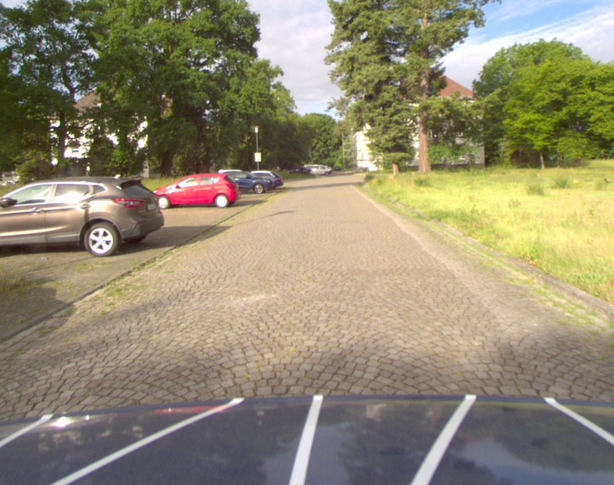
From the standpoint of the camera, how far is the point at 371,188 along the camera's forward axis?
28.8 m

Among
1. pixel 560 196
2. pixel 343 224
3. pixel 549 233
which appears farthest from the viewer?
pixel 560 196

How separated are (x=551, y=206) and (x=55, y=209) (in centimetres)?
1319

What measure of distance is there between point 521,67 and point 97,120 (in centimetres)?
4922

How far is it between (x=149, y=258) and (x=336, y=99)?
125 feet

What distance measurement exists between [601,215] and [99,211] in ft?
39.4

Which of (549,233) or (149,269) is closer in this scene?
(149,269)

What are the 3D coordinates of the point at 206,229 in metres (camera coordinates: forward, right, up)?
(13.50, -2.97, 0.44)

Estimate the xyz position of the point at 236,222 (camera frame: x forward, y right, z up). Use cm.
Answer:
(1496, -233, 70)

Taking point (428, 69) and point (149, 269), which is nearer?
point (149, 269)

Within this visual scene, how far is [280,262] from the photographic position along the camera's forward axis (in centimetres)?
811

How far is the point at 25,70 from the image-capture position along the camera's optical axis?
1387 inches

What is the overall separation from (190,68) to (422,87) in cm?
2422

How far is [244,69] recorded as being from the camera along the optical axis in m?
48.1

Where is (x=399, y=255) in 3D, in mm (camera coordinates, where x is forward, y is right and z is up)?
(8256, 1660, -202)

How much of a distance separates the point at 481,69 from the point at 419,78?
29.3 m

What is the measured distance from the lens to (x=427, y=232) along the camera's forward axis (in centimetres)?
1099

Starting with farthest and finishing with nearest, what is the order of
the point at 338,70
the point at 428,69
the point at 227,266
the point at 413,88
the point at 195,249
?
the point at 413,88
the point at 338,70
the point at 428,69
the point at 195,249
the point at 227,266

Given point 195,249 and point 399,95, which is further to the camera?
point 399,95

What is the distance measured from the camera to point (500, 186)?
22024 millimetres

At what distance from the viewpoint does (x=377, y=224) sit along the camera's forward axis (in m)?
12.1

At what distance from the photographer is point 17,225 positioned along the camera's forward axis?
354 inches

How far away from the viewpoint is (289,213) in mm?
16132
